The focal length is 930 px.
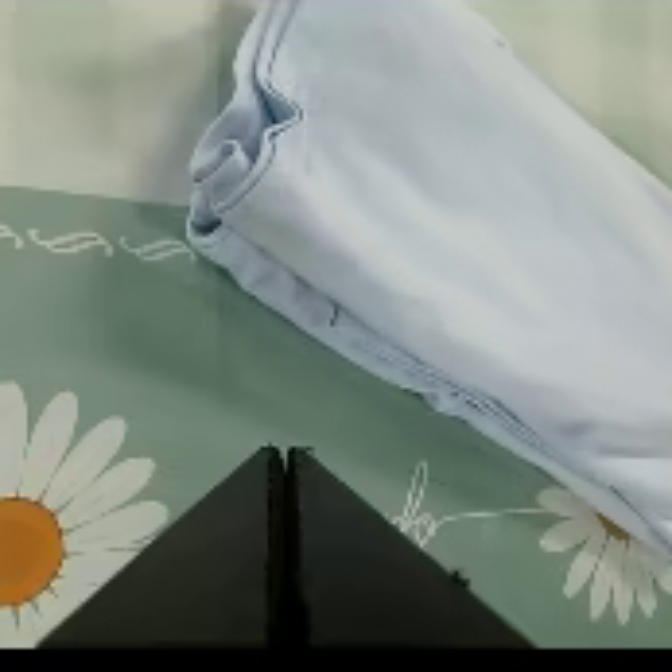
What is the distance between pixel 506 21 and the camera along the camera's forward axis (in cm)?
48.5

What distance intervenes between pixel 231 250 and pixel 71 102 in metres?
0.085

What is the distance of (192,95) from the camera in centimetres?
38.3

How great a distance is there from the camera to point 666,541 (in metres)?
0.505

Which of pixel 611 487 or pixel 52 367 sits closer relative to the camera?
pixel 52 367

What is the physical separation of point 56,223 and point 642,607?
0.354m

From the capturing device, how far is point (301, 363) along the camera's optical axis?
0.399m

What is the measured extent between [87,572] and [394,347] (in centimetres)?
16.8

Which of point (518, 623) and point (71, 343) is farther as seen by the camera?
point (518, 623)

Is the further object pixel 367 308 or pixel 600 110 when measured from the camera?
pixel 600 110

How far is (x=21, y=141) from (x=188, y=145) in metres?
0.068

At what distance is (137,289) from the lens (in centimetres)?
36.3

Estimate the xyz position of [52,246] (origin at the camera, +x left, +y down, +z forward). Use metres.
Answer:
(0.106, -0.034, 0.346)

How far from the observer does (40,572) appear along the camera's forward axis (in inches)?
13.03

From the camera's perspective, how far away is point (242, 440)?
380mm

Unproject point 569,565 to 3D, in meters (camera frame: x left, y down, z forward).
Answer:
(-0.116, 0.114, 0.469)

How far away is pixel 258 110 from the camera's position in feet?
1.278

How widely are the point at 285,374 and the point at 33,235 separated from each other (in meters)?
0.118

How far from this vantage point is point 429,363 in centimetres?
42.9

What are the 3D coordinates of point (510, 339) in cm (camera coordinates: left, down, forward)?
(-8.1, 0.2, 43.7)

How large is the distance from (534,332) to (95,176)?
8.43 inches
